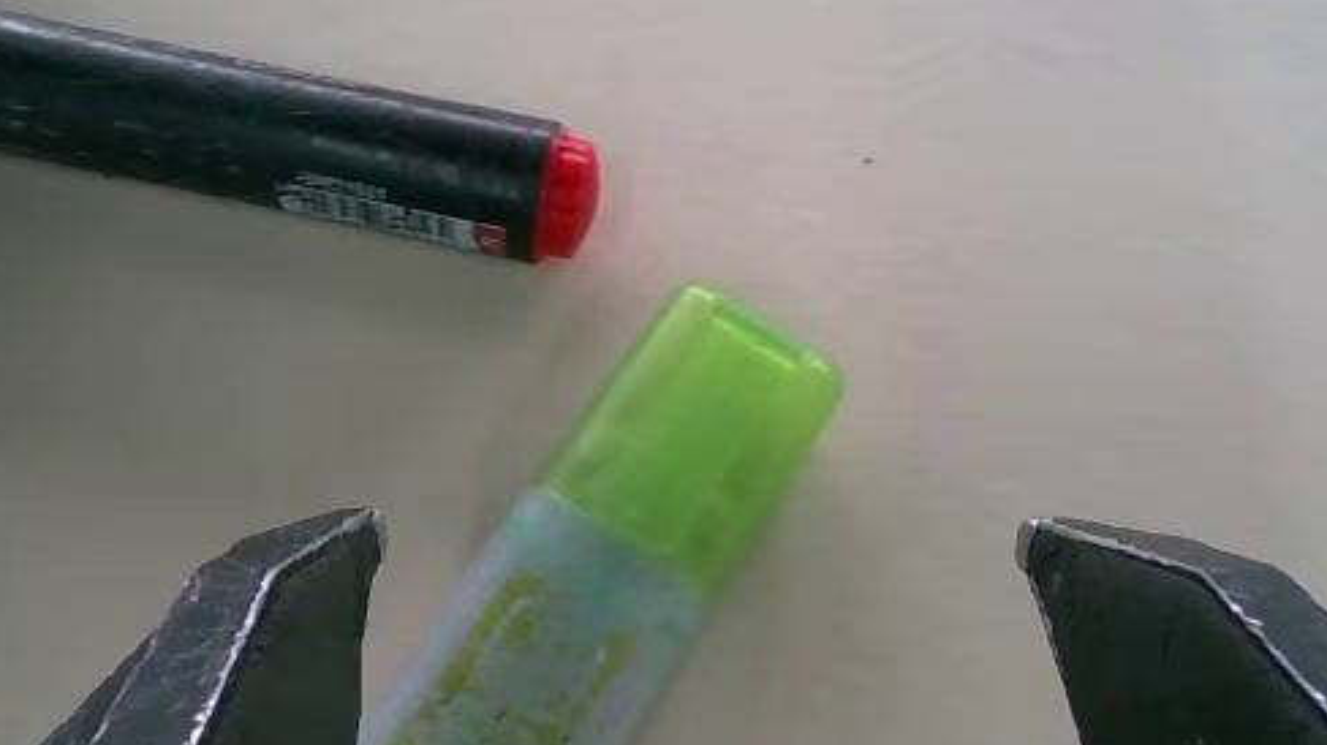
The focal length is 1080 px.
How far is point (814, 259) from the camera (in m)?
0.149
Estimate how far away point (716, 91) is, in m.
0.157
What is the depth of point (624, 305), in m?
0.145
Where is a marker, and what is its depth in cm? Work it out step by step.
Location: (469, 178)
Edge pixels: (162, 183), (189, 50)
Span in pixels = √((189 - 162)² + (183 - 50)²) = 136 px
Physical span ≈ 1.7 cm
Distance from the camera = focal length × physical span / span in pixels = 1080 × 1.7 / 136 = 13.5 cm
